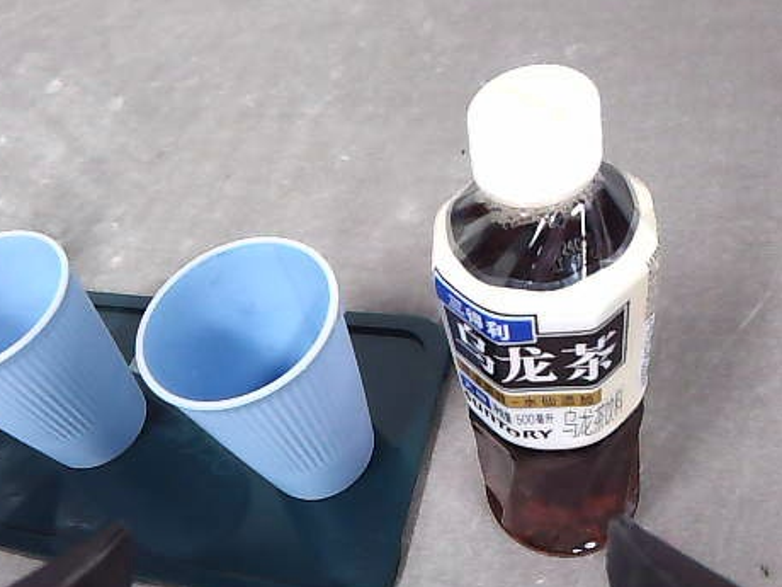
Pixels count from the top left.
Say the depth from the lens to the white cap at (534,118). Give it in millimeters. 178 millimeters.
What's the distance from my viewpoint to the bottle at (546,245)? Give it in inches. 7.5 inches.
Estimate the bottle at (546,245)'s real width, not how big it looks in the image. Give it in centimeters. 5.7 centimeters.
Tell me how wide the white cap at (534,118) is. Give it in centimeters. 3.0 centimeters.
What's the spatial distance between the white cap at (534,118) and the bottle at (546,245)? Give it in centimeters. 3.1 centimeters.
